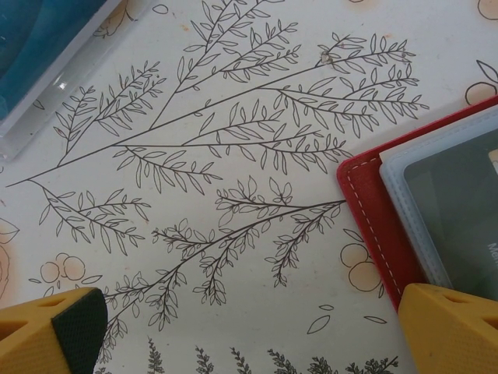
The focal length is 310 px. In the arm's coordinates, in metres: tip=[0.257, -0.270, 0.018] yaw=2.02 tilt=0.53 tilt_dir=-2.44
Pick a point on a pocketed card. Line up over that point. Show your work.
Pocketed card: at (440, 181)
Spot straight below the gripper: (256, 291)
Error right in the picture: about 0.056 m
Error up in the picture: about 0.035 m
Picture right, in the arm's axes = (cos(yaw), sin(yaw)) = (cos(2.02), sin(2.02)) = (-0.434, 0.901)
Picture up, in the arm's axes = (-sin(yaw), cos(yaw)) = (-0.901, -0.434)
Move = error right * picture right + error up * picture up = 0.056 * (-0.434, 0.901) + 0.035 * (-0.901, -0.434) = (-0.056, 0.035) m
New position = tip + move = (0.257, -0.270) + (-0.056, 0.035) = (0.201, -0.235) m
Length of the move = sqrt((-0.056)^2 + 0.035^2) = 0.066 m
Lined up before the move (within 0.02 m)? 0.066 >= 0.02, so no
